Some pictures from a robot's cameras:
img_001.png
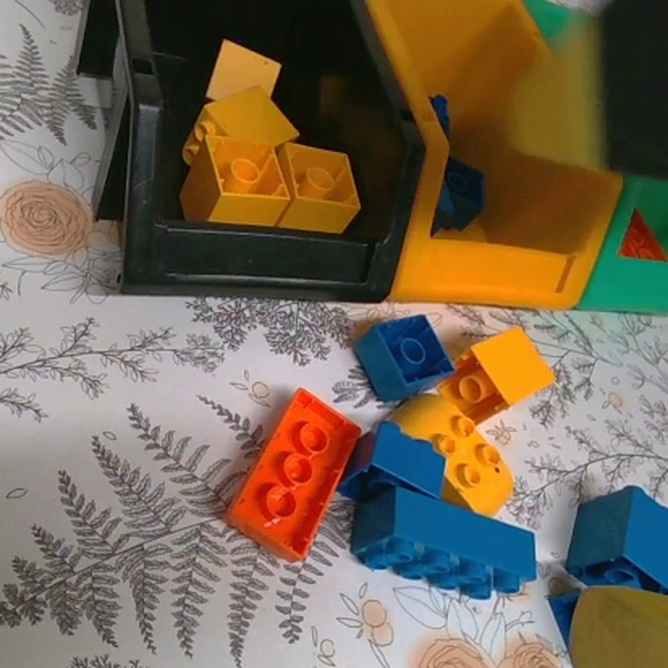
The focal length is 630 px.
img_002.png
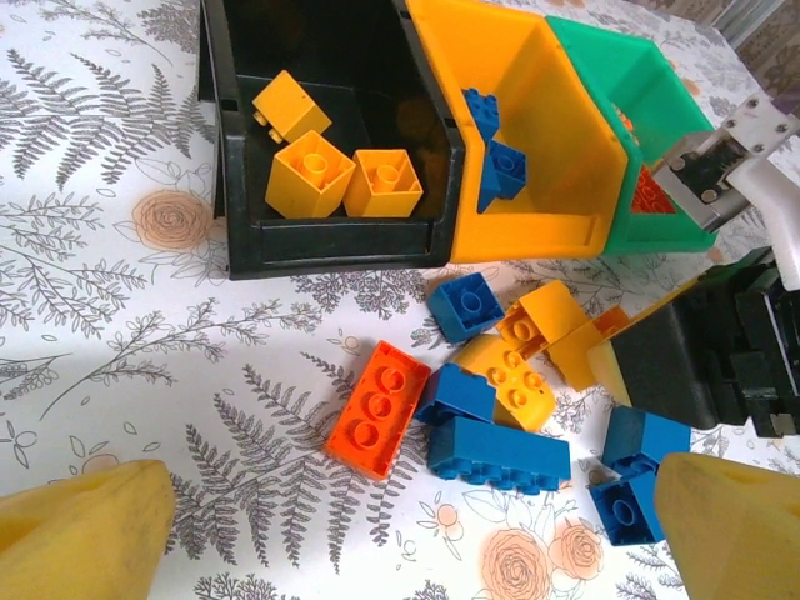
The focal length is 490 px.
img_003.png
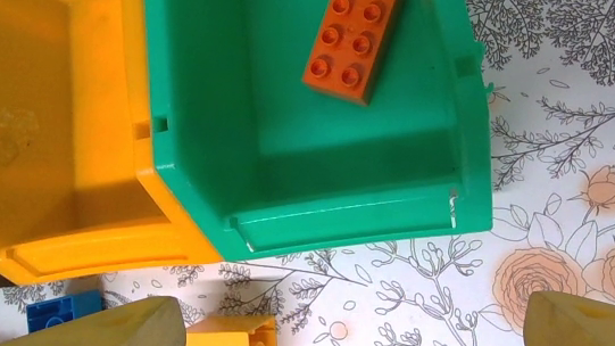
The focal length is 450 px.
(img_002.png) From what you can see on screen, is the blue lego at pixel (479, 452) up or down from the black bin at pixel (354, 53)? down
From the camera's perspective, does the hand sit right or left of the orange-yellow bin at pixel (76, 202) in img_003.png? right
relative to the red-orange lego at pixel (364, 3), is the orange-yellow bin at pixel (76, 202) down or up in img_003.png down
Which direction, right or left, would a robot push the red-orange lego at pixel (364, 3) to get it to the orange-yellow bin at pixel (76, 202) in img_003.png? left
